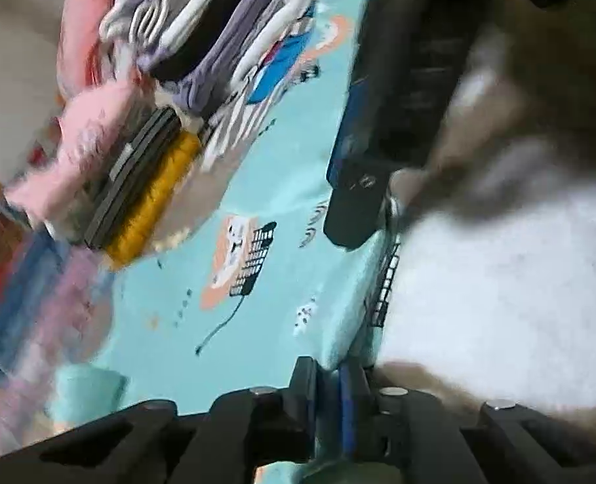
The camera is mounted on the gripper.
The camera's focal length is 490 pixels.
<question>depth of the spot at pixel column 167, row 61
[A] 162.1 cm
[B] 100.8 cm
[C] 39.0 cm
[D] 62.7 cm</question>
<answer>[D] 62.7 cm</answer>
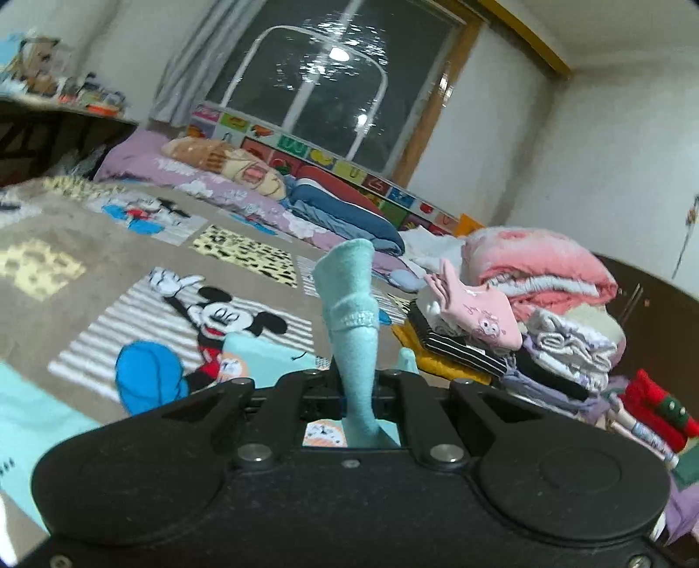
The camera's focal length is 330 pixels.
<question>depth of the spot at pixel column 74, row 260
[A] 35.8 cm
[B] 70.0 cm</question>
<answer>[A] 35.8 cm</answer>
